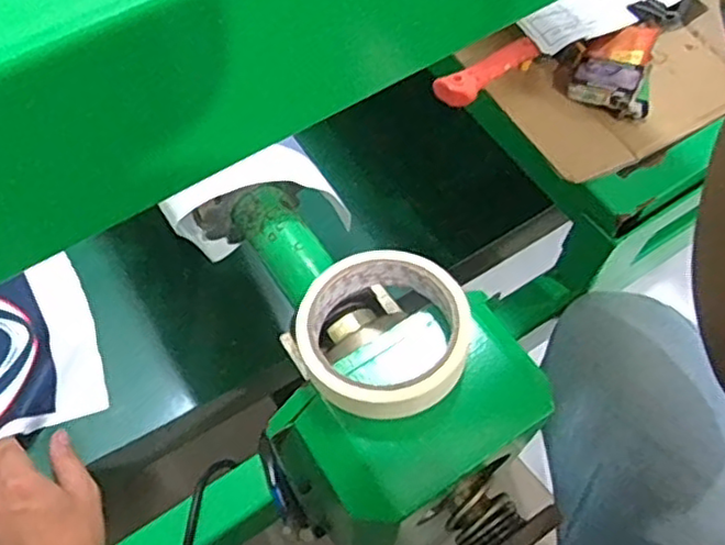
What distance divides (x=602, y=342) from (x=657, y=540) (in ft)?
0.503

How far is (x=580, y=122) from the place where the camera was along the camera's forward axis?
57.0 centimetres

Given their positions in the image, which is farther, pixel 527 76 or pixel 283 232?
pixel 527 76

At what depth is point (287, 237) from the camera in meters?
0.471

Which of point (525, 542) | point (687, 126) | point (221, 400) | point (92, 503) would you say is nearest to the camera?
point (525, 542)

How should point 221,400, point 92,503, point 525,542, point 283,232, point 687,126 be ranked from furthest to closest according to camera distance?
point 221,400
point 687,126
point 92,503
point 283,232
point 525,542

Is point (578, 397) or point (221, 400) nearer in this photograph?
point (578, 397)

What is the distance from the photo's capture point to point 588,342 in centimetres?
57.4

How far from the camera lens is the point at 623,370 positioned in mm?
550

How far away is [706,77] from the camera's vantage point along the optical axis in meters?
0.591

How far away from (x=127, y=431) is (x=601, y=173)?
45.3 centimetres

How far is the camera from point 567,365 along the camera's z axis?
1.900 ft

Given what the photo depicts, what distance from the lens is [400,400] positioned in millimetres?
346

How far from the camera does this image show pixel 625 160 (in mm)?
551

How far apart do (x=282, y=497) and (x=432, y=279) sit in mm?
256

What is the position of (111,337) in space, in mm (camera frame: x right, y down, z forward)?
(-231, 60, 631)

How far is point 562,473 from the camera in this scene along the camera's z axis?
557mm

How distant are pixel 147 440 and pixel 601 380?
400mm

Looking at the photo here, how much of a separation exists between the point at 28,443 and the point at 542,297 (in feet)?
1.524

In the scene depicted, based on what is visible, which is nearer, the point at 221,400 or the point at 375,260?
the point at 375,260

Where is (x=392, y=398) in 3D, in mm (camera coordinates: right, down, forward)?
(15, 63, 345)

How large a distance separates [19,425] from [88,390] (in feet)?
0.210

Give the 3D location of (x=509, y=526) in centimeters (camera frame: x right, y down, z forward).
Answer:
(8.2, 14.2, 38.5)
